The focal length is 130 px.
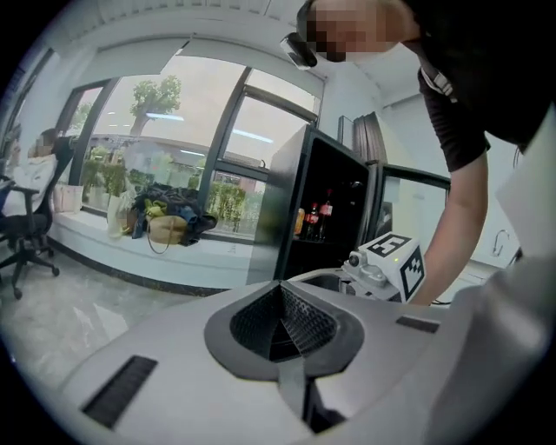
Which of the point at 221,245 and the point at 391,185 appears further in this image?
the point at 221,245

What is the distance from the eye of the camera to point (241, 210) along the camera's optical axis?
3.934 feet

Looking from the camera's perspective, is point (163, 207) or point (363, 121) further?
point (363, 121)

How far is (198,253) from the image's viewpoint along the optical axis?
80.9 centimetres

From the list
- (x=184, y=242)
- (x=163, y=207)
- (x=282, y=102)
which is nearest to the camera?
(x=163, y=207)

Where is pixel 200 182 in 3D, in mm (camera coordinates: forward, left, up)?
(983, 663, 313)

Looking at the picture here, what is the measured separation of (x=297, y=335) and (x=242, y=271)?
3.140 feet

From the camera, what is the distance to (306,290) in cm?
8.6

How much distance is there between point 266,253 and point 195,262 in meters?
0.665

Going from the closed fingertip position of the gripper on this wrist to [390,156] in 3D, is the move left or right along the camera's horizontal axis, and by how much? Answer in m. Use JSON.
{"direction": "right", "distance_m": 0.850}

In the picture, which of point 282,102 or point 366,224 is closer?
point 366,224

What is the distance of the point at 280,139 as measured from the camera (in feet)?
4.034

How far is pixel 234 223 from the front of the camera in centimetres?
118.7

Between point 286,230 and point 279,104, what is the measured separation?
146.4 cm

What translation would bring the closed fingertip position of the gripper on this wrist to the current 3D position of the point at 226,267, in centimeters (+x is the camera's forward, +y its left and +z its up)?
(77.9, 39.5, -29.2)

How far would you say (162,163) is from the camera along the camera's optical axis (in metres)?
0.891

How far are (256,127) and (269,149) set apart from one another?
0.258 meters

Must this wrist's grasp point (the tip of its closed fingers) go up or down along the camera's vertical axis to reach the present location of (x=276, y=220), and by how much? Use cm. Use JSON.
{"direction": "up", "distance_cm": 5.3}

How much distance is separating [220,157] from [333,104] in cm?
127.0

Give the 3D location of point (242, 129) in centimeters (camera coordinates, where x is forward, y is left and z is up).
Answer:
(107.5, 34.6, 86.7)

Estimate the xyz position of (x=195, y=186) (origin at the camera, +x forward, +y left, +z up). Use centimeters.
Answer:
(100.4, 72.0, 29.2)

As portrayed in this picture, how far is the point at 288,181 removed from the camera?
417mm

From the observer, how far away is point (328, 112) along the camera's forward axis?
1108 mm

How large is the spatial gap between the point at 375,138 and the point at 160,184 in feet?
6.016

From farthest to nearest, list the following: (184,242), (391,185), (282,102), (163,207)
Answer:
(282,102)
(184,242)
(163,207)
(391,185)

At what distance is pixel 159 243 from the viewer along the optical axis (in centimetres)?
70.4

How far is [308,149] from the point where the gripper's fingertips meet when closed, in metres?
0.401
